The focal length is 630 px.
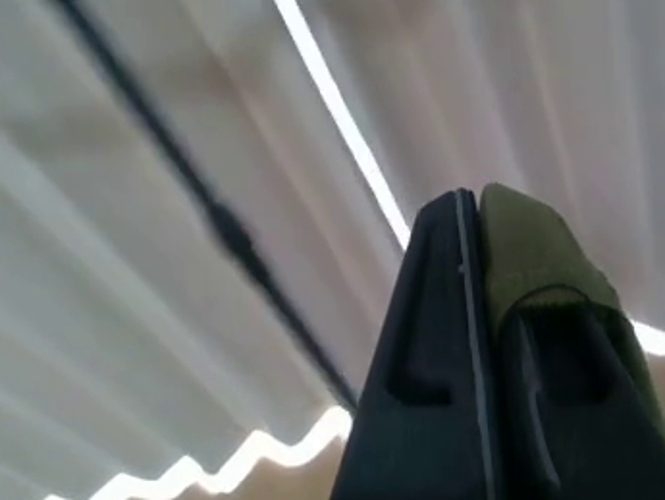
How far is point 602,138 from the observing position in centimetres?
85.1

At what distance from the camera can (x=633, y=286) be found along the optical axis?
3.485 ft

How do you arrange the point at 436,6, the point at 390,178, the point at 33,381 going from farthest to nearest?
1. the point at 33,381
2. the point at 390,178
3. the point at 436,6

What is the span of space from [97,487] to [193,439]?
0.953ft

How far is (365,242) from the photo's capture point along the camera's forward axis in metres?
0.982

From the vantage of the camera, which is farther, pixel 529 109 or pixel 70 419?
pixel 70 419

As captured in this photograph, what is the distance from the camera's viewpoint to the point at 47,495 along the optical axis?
1.470 metres

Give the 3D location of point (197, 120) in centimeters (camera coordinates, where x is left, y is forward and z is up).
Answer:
(16.7, 82.2, 16.4)

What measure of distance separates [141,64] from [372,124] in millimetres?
285

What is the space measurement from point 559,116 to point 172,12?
20.16 inches

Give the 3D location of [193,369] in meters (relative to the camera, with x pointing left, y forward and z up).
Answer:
(0.248, 1.199, -0.219)

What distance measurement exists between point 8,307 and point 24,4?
52.1 centimetres

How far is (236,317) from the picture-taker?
3.596 ft

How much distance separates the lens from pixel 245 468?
54.15 inches

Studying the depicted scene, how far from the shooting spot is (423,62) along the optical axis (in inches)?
30.72

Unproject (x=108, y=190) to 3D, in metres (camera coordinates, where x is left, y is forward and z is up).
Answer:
(0.296, 0.894, 0.081)

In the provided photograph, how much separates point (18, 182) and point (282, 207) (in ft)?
1.132

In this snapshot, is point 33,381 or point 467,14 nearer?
point 467,14

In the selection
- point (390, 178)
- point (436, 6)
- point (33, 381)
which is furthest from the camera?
point (33, 381)

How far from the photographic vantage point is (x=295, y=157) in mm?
888

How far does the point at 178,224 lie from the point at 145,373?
1.260 ft

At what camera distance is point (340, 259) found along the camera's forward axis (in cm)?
103.5

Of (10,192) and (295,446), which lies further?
(295,446)
